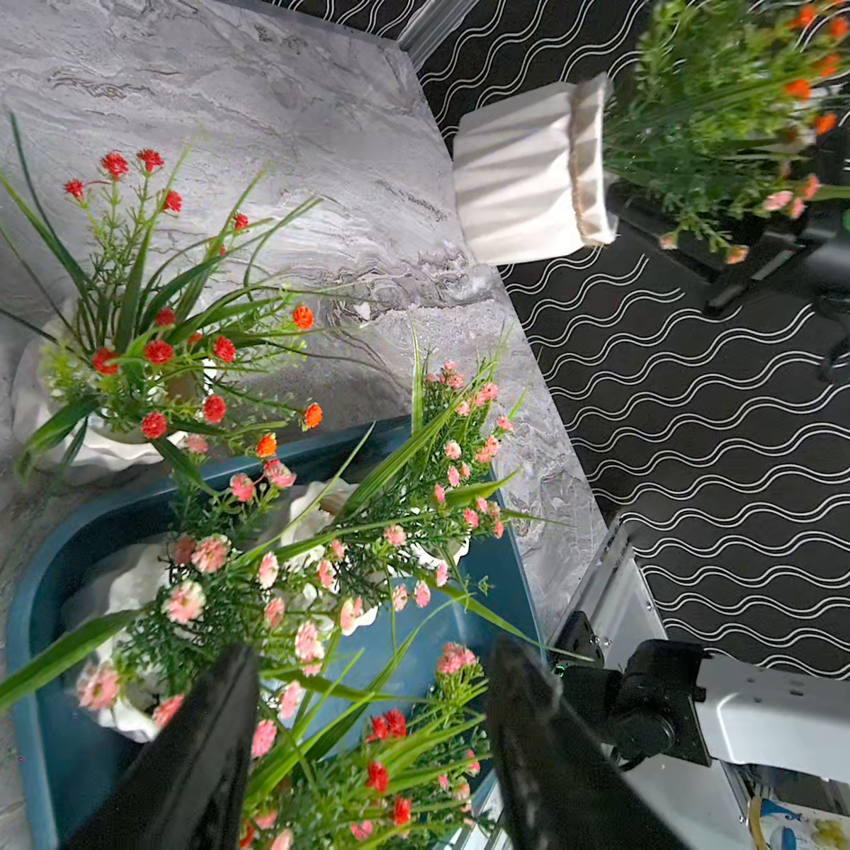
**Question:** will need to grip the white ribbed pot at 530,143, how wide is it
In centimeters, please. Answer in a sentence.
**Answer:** The white ribbed pot at 530,143 is roughly 8.3cm across.

